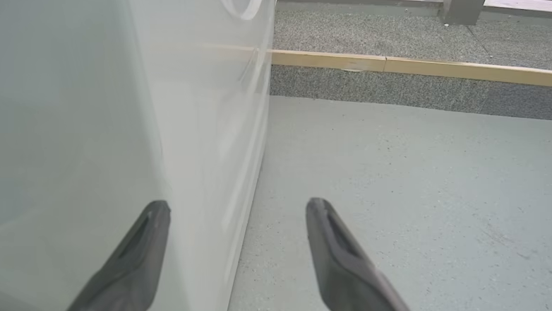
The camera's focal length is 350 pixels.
Q1. What's the as-the-crow-flies distance from point (531,183) to the wooden-edged step @ (459,72)?
A1. about 27.5 centimeters

Q2. What's the as-the-crow-flies distance from point (425,44) to point (82,223)?
A2. about 86.6 centimeters

Q3. What's the as-the-crow-flies distance from point (182,237) to point (418,98)?
A3. about 78.6 centimeters

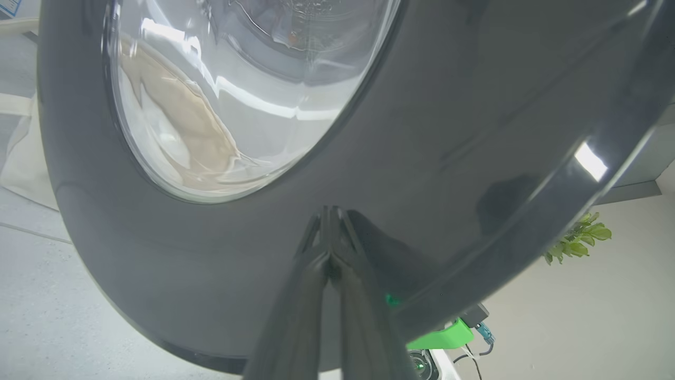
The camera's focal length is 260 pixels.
Q4. What's the as-the-crow-flies distance from point (64,295) to point (75,343)?
A4. about 8.7 centimeters

Q5. What's the as-the-crow-flies distance from point (66,282) to point (65,292)?
A5. about 1.7 centimeters

Q6. What's the as-the-crow-flies distance from point (118,324) to point (53,297)?
A6. about 13.3 centimeters

